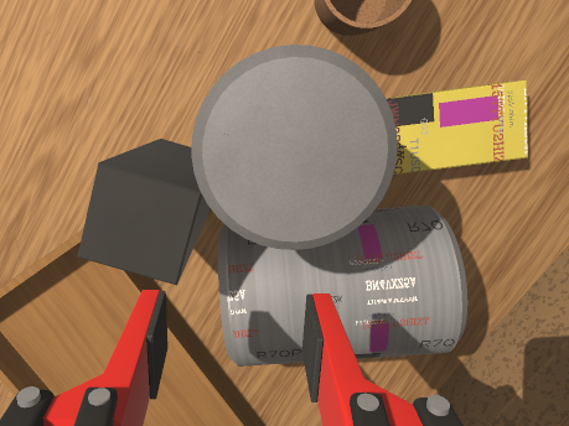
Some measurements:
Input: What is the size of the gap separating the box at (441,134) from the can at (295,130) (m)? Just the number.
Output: 0.013
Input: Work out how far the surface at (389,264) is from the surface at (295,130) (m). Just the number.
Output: 0.095
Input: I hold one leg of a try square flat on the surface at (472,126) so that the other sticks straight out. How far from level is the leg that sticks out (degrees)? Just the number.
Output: 90
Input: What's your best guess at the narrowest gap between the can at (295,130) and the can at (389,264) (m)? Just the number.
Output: 0.009
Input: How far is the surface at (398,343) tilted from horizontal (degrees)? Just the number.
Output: 30
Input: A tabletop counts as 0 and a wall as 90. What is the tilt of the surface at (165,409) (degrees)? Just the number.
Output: 0
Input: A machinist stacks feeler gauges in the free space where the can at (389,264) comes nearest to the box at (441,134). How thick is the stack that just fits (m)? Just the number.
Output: 0.017
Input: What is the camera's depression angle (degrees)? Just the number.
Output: 76
